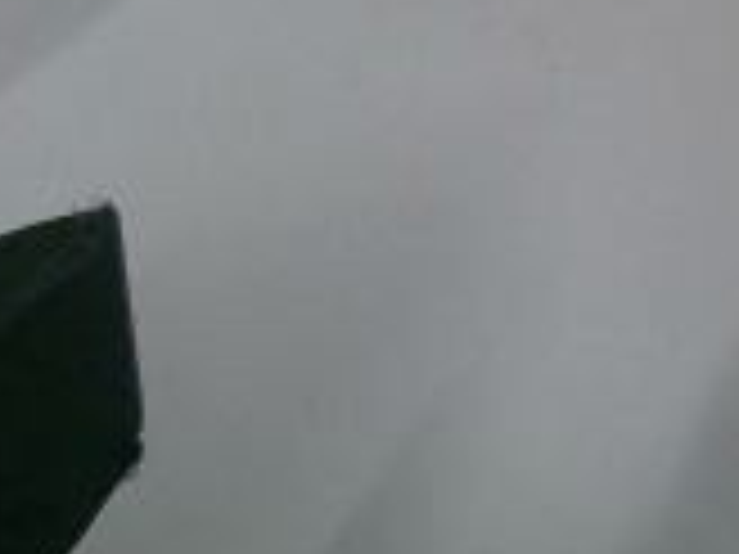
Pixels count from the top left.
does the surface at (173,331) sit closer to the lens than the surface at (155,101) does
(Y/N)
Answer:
Y
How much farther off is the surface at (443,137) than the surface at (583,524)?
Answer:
3.8 centimetres
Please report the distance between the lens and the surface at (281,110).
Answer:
17.9 centimetres
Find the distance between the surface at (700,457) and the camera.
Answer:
14.3 centimetres
